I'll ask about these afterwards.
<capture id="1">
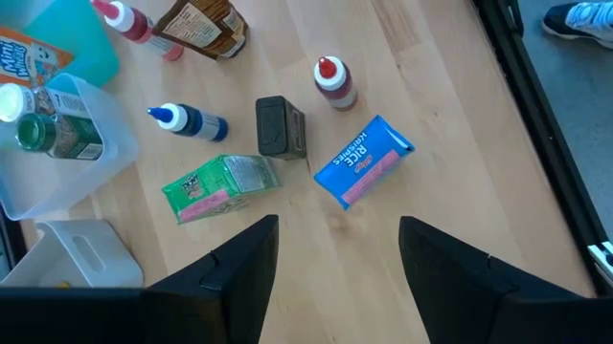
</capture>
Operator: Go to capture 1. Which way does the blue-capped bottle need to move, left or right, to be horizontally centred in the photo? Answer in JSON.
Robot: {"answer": "right"}
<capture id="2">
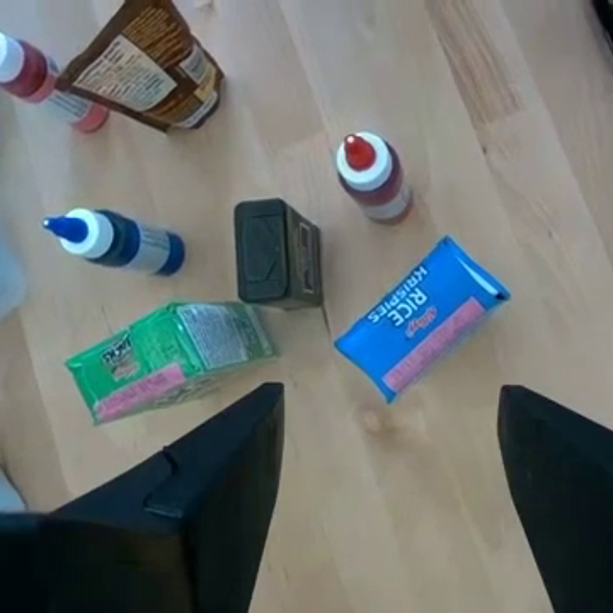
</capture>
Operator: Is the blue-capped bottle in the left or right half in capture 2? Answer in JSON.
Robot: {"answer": "left"}
